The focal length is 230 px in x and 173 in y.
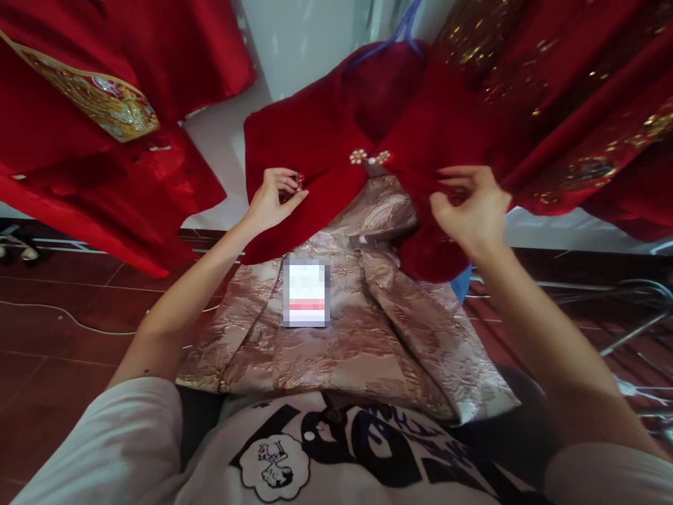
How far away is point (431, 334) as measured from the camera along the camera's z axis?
1.200ft

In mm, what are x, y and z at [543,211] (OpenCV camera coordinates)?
(253, -66, 335)

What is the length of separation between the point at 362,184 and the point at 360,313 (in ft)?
0.904

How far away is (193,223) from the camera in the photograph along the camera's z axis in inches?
37.56

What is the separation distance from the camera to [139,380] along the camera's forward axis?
0.578 feet

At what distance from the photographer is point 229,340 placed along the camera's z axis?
1.005 feet

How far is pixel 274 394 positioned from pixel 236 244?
9.90 inches

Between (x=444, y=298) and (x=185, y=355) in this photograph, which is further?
(x=444, y=298)

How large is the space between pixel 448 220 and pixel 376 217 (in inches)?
5.07

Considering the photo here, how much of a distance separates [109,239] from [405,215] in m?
0.679

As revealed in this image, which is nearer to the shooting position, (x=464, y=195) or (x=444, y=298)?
(x=464, y=195)

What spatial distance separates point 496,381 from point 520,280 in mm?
217

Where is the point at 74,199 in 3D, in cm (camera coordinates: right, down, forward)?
(-54.3, -14.8, 39.8)

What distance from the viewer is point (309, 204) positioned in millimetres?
372

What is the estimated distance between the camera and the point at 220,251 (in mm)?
297

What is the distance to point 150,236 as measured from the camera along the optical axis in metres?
0.620

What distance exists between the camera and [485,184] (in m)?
0.277

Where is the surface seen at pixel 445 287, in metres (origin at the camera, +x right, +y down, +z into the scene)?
(0.206, 0.091, 0.481)

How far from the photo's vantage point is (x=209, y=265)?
0.286 metres

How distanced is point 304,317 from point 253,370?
0.435 feet
